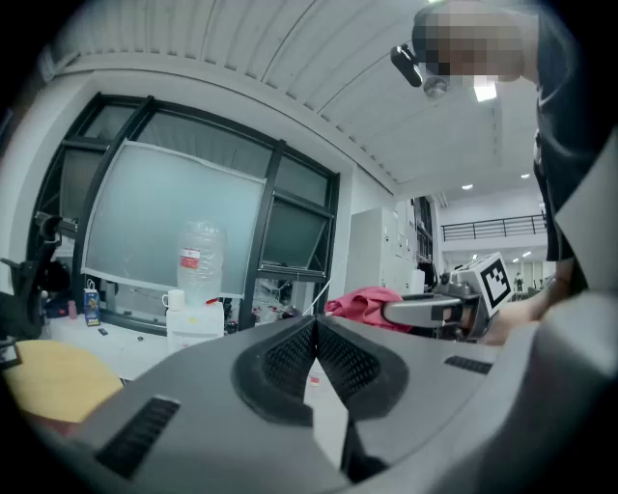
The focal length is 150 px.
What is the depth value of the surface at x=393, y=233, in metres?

About 1.44 meters

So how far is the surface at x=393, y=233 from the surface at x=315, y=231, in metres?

About 0.98 meters

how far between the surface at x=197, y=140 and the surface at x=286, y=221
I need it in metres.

About 1.38 meters

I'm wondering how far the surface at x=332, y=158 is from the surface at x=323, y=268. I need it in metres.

About 1.49 meters

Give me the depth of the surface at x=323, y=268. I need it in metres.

About 1.84 meters

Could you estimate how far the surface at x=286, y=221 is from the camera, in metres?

About 1.71 meters

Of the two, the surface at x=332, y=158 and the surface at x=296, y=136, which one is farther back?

The surface at x=332, y=158

